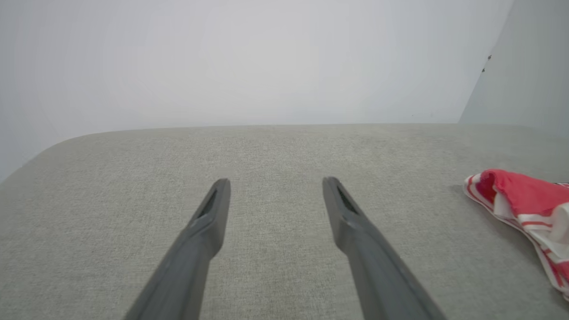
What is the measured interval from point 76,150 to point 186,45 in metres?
0.309

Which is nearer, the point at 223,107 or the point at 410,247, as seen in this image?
the point at 410,247

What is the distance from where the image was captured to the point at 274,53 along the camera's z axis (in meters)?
0.553

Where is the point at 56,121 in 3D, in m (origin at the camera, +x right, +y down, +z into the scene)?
(-0.579, -0.097, 0.553)

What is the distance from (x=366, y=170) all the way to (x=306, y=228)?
13.3 centimetres

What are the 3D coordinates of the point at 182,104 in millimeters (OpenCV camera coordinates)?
(-261, -144, 584)

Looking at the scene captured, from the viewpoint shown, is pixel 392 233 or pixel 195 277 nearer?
pixel 195 277

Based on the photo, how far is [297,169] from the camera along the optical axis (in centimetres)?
31.9

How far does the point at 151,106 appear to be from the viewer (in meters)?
0.574

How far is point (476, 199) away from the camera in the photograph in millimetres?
274

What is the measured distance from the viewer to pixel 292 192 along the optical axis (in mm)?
281

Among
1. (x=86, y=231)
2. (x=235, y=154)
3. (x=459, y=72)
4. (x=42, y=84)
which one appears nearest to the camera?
(x=86, y=231)

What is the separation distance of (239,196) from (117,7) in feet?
1.606

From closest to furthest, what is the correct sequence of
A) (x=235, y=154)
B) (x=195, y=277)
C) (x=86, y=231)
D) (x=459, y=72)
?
1. (x=195, y=277)
2. (x=86, y=231)
3. (x=235, y=154)
4. (x=459, y=72)

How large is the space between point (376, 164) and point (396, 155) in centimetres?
4.8

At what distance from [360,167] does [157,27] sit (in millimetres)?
507

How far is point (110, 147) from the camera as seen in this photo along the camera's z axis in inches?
14.98

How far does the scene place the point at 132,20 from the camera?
0.461 meters

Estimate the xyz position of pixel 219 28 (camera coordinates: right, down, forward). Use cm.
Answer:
(-14.4, -29.5, 50.0)

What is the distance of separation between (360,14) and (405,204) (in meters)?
0.476

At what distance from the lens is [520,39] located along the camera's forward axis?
2.096 ft

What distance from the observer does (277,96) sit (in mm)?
614

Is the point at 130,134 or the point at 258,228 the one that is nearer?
the point at 258,228
